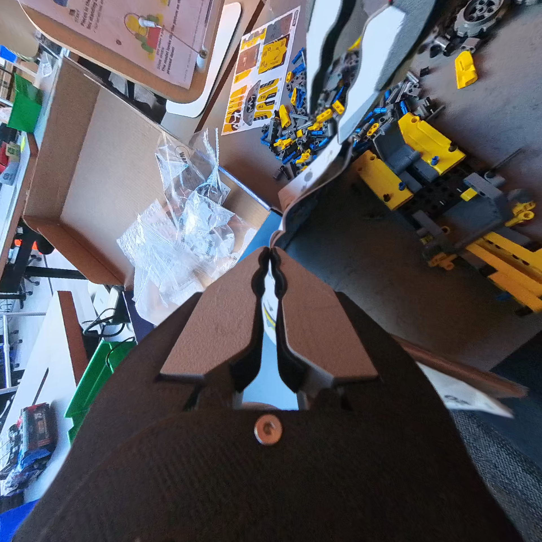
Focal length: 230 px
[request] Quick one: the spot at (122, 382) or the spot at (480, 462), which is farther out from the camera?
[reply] The spot at (480, 462), it's more distant.
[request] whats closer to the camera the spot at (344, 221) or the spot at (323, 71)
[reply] The spot at (323, 71), by the look of it.
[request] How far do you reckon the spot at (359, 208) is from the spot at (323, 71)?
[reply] 0.139m or so.
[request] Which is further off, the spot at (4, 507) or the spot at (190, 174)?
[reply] The spot at (4, 507) is the farther one.
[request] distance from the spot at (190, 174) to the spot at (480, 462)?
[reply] Around 1.082m.
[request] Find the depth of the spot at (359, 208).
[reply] 0.277m.
